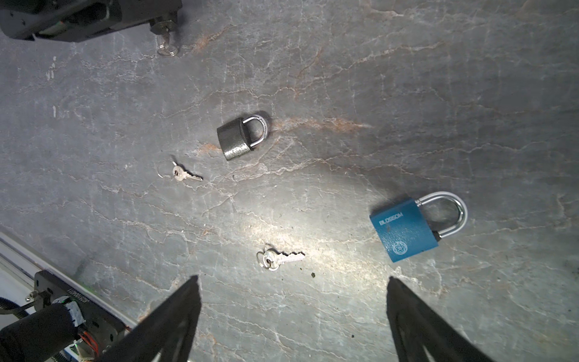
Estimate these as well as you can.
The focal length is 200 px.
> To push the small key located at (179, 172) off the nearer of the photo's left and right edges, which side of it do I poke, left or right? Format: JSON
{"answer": "right"}
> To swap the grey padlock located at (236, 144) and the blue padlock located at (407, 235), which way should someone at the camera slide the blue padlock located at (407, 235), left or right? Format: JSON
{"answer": "left"}
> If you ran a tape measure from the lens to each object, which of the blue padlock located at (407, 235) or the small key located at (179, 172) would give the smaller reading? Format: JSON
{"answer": "the blue padlock"}
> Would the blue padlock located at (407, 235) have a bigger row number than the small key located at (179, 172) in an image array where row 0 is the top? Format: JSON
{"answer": "yes"}
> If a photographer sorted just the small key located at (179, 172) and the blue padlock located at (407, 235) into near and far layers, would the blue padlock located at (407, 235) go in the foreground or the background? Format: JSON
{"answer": "the foreground"}
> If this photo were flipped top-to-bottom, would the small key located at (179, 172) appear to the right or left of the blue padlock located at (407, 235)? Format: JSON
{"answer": "left"}
